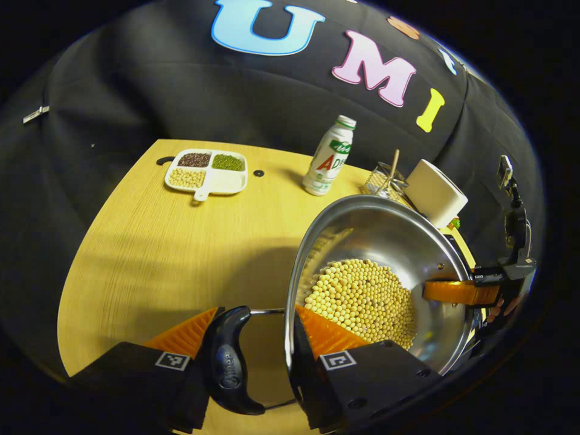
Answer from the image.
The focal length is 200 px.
**Question:** Can you tell how far the wooden table @ (168, 254) is from the camera? In mm, please.
**Answer:** approximately 222 mm

**Question:** So is the steel pot @ (380, 235) further from the camera than 400 mm, would you say?
**Answer:** no

**Question:** Distance of the steel pot @ (380, 235) relative to the wooden table @ (168, 254)? In mm, please.
**Answer:** approximately 291 mm

**Question:** The point at (190, 149) is how far from the camera? In mm, please.
**Answer:** approximately 391 mm

